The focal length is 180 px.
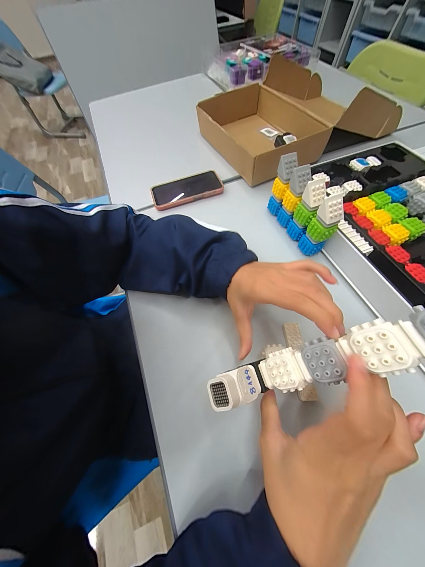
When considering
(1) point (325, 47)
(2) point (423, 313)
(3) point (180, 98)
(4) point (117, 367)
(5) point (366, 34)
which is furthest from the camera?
(1) point (325, 47)

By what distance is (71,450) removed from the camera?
0.235m

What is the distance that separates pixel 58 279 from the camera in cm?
25.0

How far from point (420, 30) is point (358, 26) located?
41.4cm

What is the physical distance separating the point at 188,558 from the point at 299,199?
1.495 feet

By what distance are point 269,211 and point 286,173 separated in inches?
3.56

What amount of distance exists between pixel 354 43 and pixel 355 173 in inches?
77.78

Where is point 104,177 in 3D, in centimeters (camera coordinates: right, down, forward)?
(-89.5, -87.5, 149.1)

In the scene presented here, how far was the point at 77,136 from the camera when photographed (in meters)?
1.734

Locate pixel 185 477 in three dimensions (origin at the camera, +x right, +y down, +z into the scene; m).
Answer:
(-0.033, 0.234, 0.217)

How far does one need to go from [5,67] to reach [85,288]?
7.903ft

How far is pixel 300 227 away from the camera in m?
0.332

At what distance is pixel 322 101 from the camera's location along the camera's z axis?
0.630 meters

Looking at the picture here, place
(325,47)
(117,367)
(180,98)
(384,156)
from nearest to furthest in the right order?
(117,367)
(384,156)
(180,98)
(325,47)

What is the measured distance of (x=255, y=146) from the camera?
21.56 inches

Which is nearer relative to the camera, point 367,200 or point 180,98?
point 367,200

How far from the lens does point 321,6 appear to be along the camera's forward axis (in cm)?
141.8

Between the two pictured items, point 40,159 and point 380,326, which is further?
point 40,159

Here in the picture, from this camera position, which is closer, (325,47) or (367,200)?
(367,200)

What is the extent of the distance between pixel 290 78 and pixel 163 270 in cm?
76.0

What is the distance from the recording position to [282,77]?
0.551 meters

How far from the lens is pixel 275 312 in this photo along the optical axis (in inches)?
11.82

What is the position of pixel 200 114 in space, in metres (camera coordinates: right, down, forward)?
(-0.034, -0.461, 0.494)
